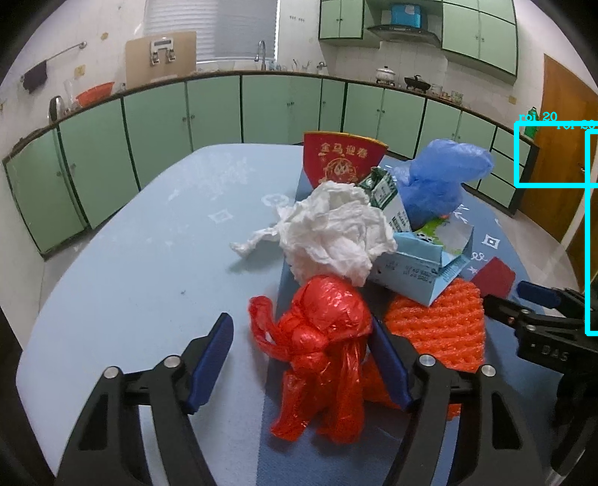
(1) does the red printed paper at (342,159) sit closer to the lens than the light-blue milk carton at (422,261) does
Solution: no
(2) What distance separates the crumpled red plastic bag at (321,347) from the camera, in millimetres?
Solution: 90
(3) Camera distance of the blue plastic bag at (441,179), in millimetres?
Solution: 164
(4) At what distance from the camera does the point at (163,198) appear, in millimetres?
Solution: 271
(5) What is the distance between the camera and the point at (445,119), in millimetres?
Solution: 1517
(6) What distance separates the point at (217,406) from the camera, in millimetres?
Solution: 102
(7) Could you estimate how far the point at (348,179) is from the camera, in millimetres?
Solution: 243
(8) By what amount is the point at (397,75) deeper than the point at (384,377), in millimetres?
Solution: 1809
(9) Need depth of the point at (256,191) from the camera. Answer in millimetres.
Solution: 285
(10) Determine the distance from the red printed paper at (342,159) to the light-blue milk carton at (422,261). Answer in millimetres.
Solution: 165
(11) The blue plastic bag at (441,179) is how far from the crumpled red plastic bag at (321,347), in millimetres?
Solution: 172
